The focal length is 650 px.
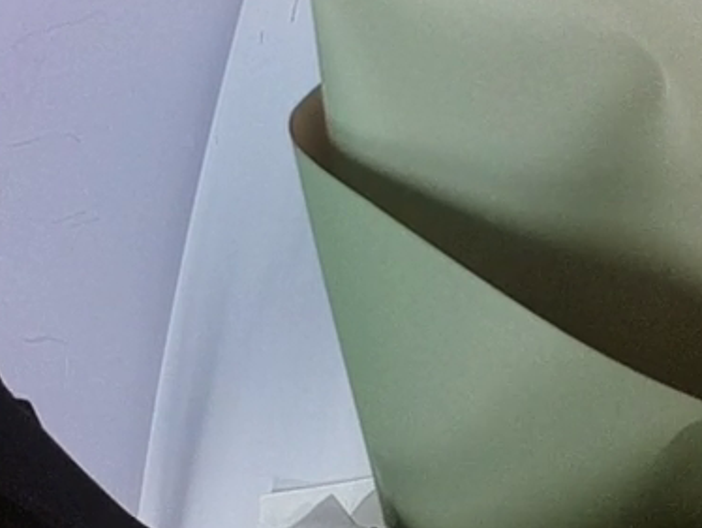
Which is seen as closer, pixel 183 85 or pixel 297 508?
pixel 297 508

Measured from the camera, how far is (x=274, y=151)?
385 mm

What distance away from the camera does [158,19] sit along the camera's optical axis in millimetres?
540

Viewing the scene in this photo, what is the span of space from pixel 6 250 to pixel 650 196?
551mm

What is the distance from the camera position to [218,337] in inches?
16.72

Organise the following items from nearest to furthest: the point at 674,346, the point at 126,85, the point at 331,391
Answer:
the point at 674,346, the point at 331,391, the point at 126,85

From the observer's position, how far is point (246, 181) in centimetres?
42.9

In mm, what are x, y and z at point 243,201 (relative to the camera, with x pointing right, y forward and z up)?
(-72, 426, 41)

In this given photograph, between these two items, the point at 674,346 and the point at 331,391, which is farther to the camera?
the point at 331,391

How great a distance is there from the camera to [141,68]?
0.54m

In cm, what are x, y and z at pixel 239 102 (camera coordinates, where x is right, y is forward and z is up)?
(-8.7, 48.5, 12.5)

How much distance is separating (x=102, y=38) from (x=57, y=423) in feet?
1.14

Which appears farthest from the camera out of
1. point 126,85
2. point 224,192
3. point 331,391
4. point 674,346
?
point 126,85

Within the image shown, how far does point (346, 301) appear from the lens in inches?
2.76

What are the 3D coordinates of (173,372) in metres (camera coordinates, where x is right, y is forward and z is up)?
(-0.147, 0.521, -0.091)

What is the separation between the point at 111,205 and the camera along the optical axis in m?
0.54

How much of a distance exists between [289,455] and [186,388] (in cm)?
20.6

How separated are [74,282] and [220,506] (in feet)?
0.86

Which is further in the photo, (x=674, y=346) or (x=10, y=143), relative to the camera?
(x=10, y=143)

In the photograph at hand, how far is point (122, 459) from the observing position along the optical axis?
0.57m

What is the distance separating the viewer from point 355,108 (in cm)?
6.4
